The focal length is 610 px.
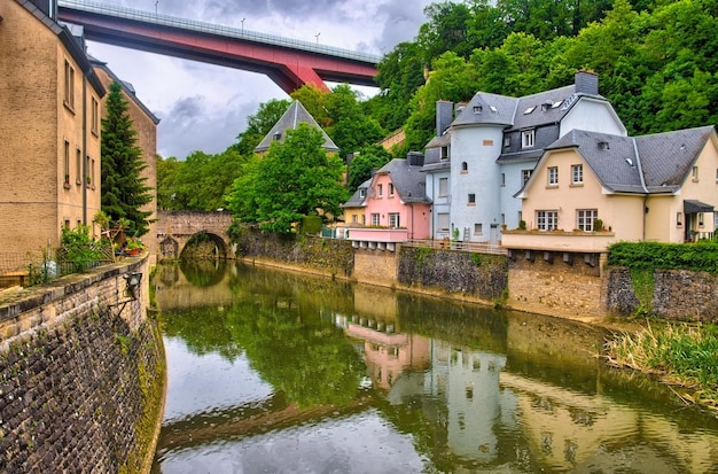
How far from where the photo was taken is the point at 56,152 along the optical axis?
1448 centimetres

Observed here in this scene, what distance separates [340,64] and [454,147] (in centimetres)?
4366

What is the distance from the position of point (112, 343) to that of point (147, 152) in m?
27.8

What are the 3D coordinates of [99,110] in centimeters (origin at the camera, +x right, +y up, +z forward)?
(-955, 464, 2228)

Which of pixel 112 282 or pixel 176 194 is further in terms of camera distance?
pixel 176 194

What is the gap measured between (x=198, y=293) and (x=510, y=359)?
73.5ft

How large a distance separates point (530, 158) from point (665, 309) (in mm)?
12217

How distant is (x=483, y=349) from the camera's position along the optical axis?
21188 mm

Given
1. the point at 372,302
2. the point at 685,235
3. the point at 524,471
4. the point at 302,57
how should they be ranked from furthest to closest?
the point at 302,57 > the point at 372,302 > the point at 685,235 > the point at 524,471

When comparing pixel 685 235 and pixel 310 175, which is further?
pixel 310 175

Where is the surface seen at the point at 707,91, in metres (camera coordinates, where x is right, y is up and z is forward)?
(18.53, 7.75, 32.28)

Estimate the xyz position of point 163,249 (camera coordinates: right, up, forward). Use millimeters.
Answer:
(-19148, -1235, 59375)

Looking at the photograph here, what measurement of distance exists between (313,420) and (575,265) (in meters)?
14.8

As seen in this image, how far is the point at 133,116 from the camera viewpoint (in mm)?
35406

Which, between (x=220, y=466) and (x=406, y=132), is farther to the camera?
(x=406, y=132)

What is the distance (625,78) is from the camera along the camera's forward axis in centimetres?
3822

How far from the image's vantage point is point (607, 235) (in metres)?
23.8

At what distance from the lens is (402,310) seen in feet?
95.9

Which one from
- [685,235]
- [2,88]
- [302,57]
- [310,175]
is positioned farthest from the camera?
[302,57]

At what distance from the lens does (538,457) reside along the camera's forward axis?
12.2 m

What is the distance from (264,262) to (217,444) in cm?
4154

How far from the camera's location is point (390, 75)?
72.8 m

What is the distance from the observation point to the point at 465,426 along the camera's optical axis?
46.0 ft
